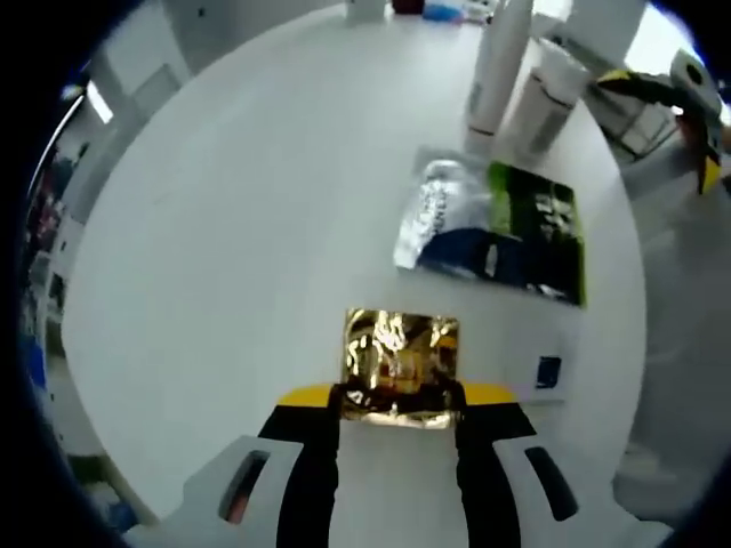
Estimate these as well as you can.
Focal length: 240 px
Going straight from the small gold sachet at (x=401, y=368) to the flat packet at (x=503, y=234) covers 119 mm.
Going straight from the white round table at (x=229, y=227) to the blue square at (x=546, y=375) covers 278 mm.
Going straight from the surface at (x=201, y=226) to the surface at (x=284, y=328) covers 142 mm.
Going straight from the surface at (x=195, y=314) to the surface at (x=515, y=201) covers 280 mm.
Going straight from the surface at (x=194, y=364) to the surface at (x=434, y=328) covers 186 mm.
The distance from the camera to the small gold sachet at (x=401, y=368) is 121 mm.
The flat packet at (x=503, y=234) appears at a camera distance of 162 mm.
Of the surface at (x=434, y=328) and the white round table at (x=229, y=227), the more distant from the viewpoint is the white round table at (x=229, y=227).
